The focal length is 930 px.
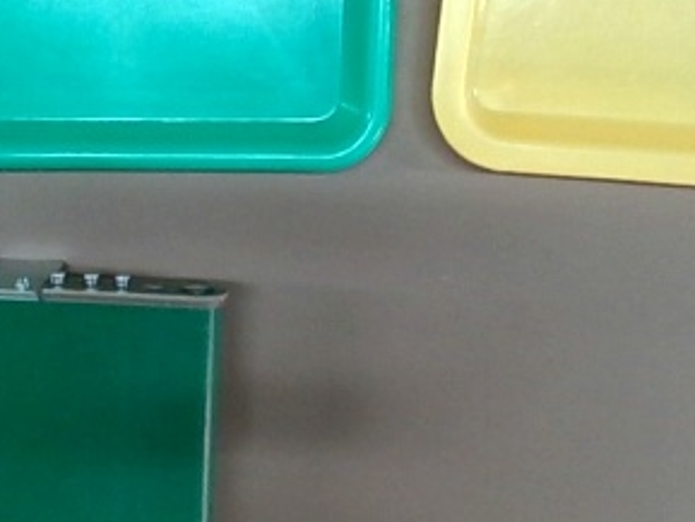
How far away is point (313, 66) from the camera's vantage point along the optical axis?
454mm

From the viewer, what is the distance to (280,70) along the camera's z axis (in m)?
0.453

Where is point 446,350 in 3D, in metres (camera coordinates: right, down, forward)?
(0.050, 0.047, 0.488)

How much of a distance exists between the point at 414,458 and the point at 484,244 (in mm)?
120

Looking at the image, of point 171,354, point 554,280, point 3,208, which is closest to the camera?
point 171,354

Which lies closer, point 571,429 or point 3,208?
point 3,208

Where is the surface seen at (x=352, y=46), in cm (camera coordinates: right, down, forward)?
(0.1, -9.8, 44.7)

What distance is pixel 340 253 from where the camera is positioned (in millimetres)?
473

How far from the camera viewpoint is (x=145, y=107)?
45.1 cm

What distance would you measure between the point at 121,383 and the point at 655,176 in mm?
265

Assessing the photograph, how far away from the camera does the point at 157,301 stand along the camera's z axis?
40.5 centimetres

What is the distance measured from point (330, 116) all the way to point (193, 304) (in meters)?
0.116

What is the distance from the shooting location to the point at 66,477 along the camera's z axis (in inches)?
16.43

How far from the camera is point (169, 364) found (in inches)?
16.22

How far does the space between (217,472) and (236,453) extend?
0.61 inches

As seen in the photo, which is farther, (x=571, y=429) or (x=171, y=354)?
(x=571, y=429)

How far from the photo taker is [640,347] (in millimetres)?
496

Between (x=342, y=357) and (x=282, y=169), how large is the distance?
104 mm

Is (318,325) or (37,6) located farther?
(318,325)

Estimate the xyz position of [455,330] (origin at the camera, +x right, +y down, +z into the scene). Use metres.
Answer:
(0.054, 0.036, 0.486)

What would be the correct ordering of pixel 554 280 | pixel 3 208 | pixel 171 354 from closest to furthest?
pixel 171 354 < pixel 3 208 < pixel 554 280

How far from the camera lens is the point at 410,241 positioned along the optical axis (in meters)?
0.475

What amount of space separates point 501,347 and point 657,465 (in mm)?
111
